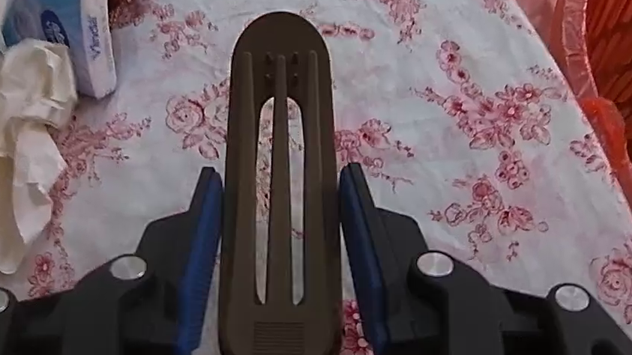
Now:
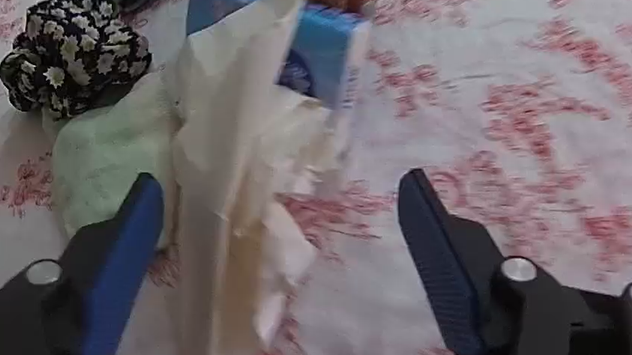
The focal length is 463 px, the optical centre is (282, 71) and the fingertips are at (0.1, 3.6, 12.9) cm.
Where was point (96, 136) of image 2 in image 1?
out of view
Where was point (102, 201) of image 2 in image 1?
out of view
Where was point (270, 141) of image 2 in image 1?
[1, 77]
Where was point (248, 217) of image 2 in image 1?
out of view
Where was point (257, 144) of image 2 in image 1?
out of view
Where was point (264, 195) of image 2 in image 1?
[3, 119]
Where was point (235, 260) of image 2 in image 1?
[1, 177]
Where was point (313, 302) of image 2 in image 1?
[74, 213]
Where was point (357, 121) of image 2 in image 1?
[128, 65]
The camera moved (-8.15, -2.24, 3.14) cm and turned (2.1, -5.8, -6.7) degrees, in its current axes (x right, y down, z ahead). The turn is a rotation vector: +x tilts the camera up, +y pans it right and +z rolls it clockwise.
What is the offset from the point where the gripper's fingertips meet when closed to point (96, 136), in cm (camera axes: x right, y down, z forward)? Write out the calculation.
In image 1: out of view, so can't triangulate
Estimated depth ~ 17.2 cm
Right of the camera ~ -7.4 cm
Down from the camera ~ 2.6 cm
Offset = (right, down, depth) - fingertips = (-7.4, 2.6, 17.2) - (0.1, 3.6, 12.9) = (-7.5, -1.0, 4.3) cm
Would the fingertips close on that exact spot? no
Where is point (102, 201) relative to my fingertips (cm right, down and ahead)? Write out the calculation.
In image 1: out of view, so can't triangulate
Estimated depth ~ 15.5 cm
Right of the camera ~ -6.6 cm
Down from the camera ~ 4.7 cm
Offset = (right, down, depth) - fingertips = (-6.6, 4.7, 15.5) - (0.1, 3.6, 12.9) = (-6.7, 1.1, 2.6) cm
Would the fingertips close on that exact spot? no
